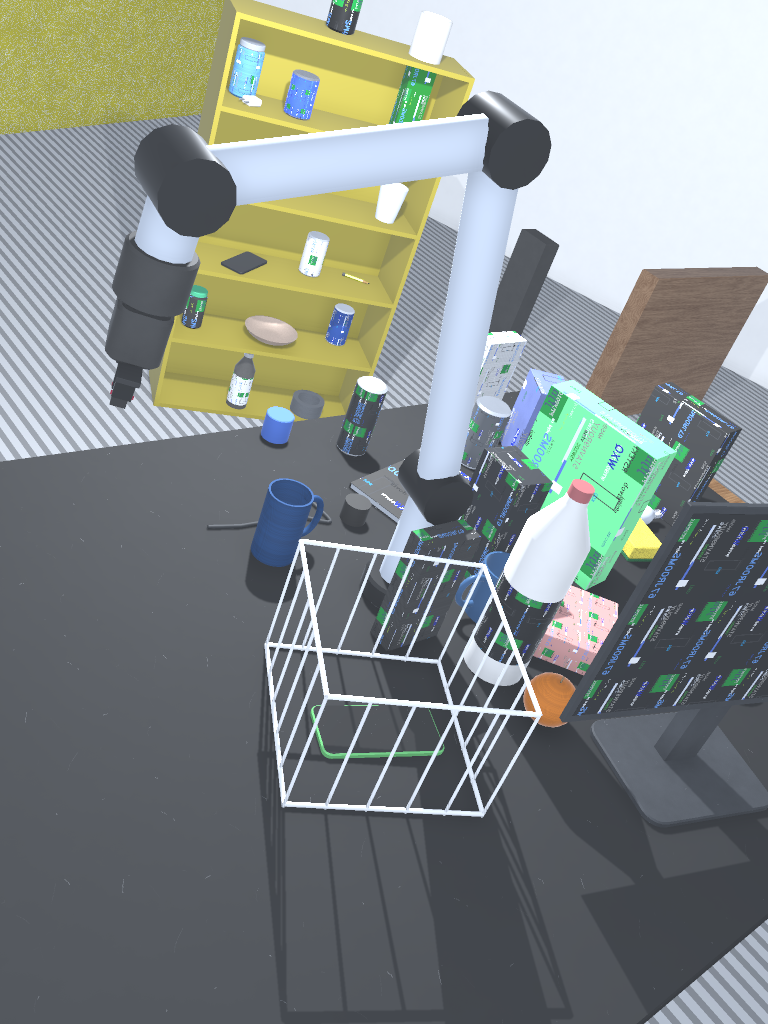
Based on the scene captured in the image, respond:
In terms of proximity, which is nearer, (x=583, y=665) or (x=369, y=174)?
(x=369, y=174)

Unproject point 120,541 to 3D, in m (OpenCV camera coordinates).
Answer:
(-0.359, 0.040, 1.388)

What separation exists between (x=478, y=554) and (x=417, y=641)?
19.7 centimetres

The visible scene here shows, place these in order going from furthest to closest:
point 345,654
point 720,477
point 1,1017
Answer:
point 720,477
point 345,654
point 1,1017

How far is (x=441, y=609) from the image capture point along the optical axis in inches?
54.87

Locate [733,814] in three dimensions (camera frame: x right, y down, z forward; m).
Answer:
(0.454, 0.393, 1.322)

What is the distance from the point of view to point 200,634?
129.3cm

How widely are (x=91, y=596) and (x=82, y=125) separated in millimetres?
4228

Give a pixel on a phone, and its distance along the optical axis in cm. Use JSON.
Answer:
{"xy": [375, 731], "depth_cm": 124.0}

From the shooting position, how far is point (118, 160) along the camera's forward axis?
466.7 cm

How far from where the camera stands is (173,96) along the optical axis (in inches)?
209.89

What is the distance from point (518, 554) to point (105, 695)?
1.747ft

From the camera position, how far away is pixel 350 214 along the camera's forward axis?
294.5 centimetres

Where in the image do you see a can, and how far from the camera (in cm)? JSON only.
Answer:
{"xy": [484, 428], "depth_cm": 178.8}

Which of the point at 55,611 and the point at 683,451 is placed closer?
the point at 55,611

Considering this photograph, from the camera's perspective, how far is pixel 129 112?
510.8cm

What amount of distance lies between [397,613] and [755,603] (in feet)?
1.465

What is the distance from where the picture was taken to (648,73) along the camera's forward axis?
15.174ft

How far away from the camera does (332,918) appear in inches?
40.49
